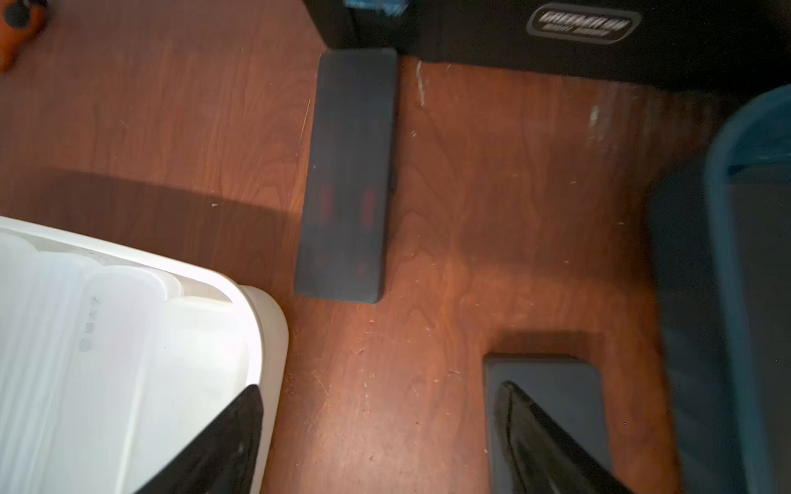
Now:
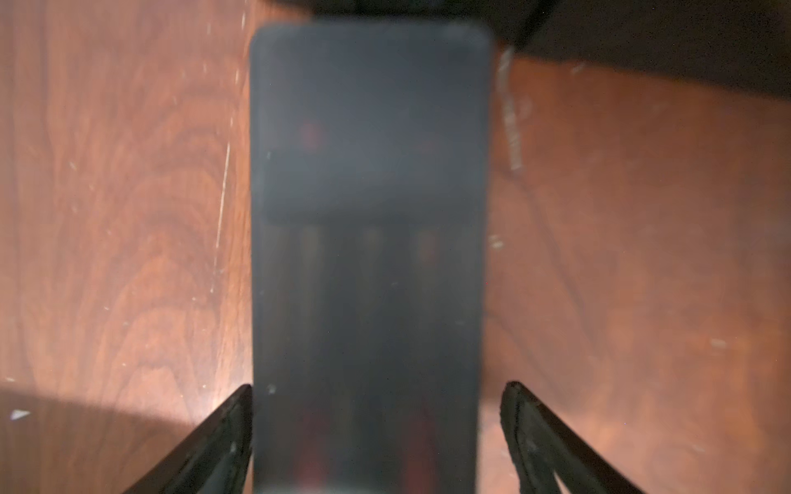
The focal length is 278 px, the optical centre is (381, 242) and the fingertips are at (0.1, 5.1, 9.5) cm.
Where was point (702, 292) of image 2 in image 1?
[505, 152]
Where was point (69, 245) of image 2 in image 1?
[244, 138]
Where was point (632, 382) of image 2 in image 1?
[474, 194]
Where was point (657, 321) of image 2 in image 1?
[485, 166]
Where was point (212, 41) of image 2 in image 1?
[308, 63]
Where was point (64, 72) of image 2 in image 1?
[253, 77]
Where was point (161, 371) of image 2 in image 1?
[272, 188]
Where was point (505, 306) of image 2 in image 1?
[415, 159]
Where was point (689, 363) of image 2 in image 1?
[502, 185]
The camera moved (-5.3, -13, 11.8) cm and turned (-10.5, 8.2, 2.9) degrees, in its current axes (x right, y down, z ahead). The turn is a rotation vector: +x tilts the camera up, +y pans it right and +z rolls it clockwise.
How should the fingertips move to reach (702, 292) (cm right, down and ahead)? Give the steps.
Same point in image 1: (505, 152)
Lens distortion: small
Corrected for the turn = (505, 152) rotated by (10.5, -8.2, -2.9) degrees = (462, 92)
Shift in x = 462 - 702 = -240 px
Pixels from centre = 462 - 381 = 81 px
Depth = (focal length * move right - pixels from centre * move ahead) / shift = (278 * (-5.3) - 81 * 11.8) / (-240) = (-1473.4 - 955.8) / (-240) = -2429.2 / (-240) = 10.1 cm
Right of the camera = (x - centre x) * depth / focal length = (702 - 381) * 10.1 / 278 = 11.7 cm
Down from the camera = (y - centre y) * depth / focal length = (292 - 242) * 10.1 / 278 = 1.8 cm
Offset = (right, down, depth) - fingertips = (11.7, 1.8, 10.1) - (0.1, 5.1, 9.5) = (11.6, -3.3, 0.6) cm
Would closing now pinch that exact spot? no
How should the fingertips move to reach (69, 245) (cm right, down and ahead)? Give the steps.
Same point in image 1: (244, 138)
Lens distortion: small, but non-square pixels can throw off triangulation
Depth by eye: about 10.3 cm
Right of the camera = (x - centre x) * depth / focal length = (69 - 381) * 10.3 / 278 = -11.6 cm
Down from the camera = (y - centre y) * depth / focal length = (245 - 242) * 10.3 / 278 = 0.1 cm
Offset = (right, down, depth) - fingertips = (-11.6, 0.1, 10.3) - (0.1, 5.1, 9.5) = (-11.7, -5.0, 0.8) cm
Would closing now pinch that exact spot? no
